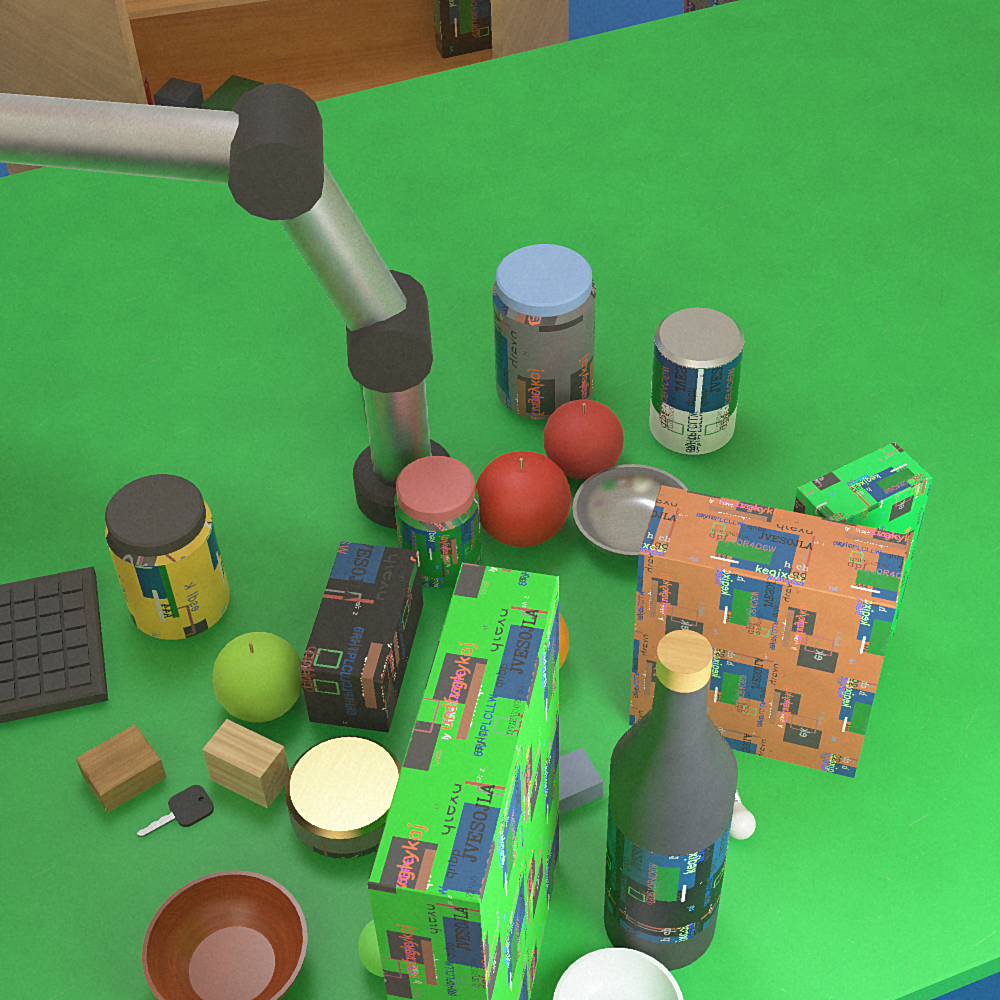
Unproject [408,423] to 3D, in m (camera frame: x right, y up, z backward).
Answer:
(-0.072, 0.060, -1.273)

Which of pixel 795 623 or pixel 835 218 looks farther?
pixel 835 218

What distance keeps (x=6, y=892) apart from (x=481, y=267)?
0.744 meters

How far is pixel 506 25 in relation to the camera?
209.5 centimetres

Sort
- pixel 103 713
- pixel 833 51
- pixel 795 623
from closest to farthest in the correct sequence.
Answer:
1. pixel 795 623
2. pixel 103 713
3. pixel 833 51

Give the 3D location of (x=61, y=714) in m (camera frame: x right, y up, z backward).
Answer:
(-0.333, -0.163, -1.224)

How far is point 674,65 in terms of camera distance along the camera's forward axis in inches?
70.66

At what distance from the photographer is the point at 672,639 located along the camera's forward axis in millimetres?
879

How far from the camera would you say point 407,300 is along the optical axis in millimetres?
1213

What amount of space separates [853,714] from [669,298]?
0.544 meters

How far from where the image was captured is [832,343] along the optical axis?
1.480 metres

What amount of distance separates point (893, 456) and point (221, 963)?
577 mm

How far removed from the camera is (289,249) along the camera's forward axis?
1594 millimetres

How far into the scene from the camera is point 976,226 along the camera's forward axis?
1589 mm

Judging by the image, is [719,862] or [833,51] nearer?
[719,862]

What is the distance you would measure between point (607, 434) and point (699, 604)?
0.289 metres

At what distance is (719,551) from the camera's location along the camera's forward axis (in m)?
1.055

